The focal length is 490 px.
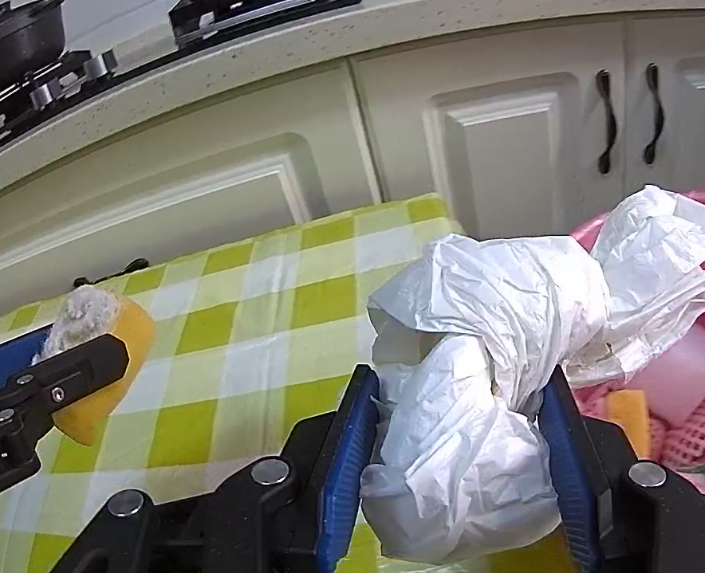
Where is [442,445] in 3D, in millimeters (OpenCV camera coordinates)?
(17, 32, 92)

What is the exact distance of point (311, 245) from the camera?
0.491m

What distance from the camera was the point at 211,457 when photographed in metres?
0.320

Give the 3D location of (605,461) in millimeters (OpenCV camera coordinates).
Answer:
(44, 33, 77)

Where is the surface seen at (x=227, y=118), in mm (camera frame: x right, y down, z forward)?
(-135, -170, 480)

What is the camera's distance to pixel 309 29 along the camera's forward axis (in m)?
0.401

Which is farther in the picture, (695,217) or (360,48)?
(360,48)

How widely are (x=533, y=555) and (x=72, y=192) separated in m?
0.583

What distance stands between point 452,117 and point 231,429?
36.9 cm

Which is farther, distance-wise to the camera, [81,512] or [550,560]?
[81,512]

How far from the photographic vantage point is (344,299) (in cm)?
41.3

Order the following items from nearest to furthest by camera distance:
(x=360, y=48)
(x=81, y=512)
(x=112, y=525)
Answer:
(x=112, y=525), (x=81, y=512), (x=360, y=48)

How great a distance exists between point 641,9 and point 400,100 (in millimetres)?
270

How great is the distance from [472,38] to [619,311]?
15.90 inches

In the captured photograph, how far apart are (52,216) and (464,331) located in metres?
0.610

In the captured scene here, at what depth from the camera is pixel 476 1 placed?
382 mm

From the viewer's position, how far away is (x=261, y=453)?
31.2cm

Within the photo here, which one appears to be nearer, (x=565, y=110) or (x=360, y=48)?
(x=360, y=48)

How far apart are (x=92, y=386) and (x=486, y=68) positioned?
0.448 metres

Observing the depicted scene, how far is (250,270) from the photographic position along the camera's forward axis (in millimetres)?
486

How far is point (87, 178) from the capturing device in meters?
0.509

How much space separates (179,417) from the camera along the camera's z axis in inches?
14.15

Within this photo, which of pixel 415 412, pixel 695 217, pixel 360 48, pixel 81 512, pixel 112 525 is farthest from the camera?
pixel 360 48
